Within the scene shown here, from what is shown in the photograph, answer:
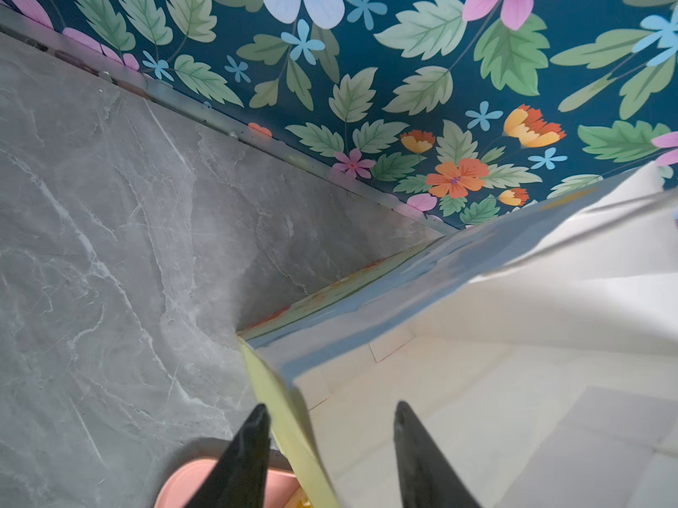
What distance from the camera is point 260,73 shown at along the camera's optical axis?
0.303 m

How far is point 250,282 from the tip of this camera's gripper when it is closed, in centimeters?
25.1

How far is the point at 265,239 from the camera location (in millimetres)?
339

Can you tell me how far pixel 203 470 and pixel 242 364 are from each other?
94 mm

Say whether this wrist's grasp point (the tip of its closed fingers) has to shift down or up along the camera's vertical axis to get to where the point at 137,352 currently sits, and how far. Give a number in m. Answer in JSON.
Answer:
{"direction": "down", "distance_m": 0.038}

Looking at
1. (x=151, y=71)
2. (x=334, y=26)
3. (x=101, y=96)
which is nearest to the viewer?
(x=334, y=26)

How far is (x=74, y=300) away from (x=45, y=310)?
22 millimetres

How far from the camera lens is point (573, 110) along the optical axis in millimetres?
264

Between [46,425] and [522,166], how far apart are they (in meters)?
0.530

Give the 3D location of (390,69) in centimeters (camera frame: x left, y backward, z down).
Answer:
(-4.8, -26.9, -16.2)

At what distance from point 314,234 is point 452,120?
0.644 ft

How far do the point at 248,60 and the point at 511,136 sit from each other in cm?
28.3

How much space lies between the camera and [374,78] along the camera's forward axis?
0.280 metres

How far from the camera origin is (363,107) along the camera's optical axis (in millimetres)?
313

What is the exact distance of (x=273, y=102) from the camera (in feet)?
1.097

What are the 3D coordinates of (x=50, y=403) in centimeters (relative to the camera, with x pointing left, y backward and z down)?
(25.1, -24.0, 12.2)

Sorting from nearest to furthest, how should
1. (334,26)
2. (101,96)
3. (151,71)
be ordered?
1. (334,26)
2. (101,96)
3. (151,71)

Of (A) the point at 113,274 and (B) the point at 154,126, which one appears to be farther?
(B) the point at 154,126

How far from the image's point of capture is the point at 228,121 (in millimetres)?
368

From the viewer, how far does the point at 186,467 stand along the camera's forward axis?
0.260 metres

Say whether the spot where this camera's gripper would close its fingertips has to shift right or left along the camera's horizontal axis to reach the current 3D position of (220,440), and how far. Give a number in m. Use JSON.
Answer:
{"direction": "left", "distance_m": 0.117}

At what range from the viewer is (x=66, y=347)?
9.91 inches

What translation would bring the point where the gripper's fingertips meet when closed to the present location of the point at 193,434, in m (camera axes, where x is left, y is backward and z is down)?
(0.140, -0.181, 0.114)

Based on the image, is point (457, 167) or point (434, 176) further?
point (434, 176)

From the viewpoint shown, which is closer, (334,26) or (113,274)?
(334,26)

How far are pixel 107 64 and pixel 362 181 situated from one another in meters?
0.336

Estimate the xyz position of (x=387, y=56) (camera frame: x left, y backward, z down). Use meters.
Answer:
(-0.044, -0.258, -0.167)
